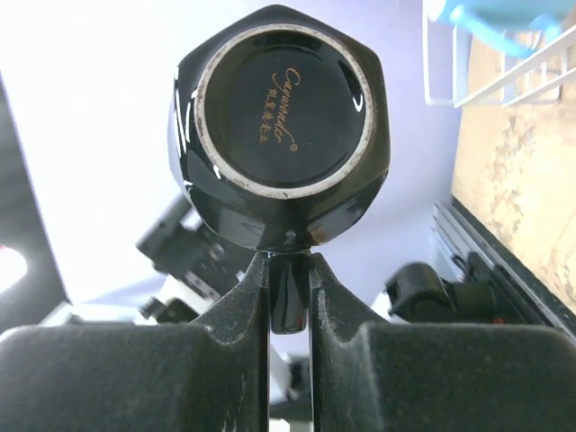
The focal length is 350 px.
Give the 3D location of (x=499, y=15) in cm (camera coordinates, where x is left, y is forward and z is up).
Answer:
(-17.4, 29.5, 17.4)

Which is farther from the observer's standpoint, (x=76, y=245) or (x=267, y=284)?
(x=76, y=245)

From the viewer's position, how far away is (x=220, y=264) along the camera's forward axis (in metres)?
0.402

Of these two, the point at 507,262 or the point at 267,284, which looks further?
the point at 507,262

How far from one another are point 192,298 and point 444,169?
561 mm

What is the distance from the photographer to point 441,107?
2.176 feet

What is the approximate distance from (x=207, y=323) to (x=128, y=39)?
2.438ft

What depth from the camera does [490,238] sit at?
1.779 feet

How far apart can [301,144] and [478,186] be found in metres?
0.578

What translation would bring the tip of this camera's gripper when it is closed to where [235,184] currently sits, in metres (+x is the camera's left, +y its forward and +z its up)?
(0.013, -0.062, 0.025)

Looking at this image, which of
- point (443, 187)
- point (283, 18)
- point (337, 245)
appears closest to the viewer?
point (283, 18)

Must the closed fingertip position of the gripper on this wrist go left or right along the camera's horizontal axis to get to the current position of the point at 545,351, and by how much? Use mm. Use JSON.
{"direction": "right", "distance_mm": 25}

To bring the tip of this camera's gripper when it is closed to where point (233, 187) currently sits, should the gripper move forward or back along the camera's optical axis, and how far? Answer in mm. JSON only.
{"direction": "back", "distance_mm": 61}

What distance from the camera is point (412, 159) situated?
0.714 m

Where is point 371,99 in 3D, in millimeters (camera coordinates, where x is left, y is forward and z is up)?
(-21, 94, 32)

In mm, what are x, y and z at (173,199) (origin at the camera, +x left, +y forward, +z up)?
(271, 791, 48)

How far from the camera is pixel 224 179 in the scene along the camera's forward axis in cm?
8.8

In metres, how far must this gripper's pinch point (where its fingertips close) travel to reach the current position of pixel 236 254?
0.262

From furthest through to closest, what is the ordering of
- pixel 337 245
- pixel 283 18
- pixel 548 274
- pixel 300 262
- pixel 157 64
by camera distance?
pixel 337 245 → pixel 157 64 → pixel 548 274 → pixel 300 262 → pixel 283 18

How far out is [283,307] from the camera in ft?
0.407

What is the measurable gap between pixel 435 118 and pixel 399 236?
10.37 inches

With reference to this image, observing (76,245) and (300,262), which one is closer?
(300,262)

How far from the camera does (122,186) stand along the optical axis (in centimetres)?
78.9

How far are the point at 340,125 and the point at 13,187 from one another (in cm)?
147.2

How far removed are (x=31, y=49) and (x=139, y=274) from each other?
20.74 inches

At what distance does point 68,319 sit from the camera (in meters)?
0.903

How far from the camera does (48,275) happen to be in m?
1.361
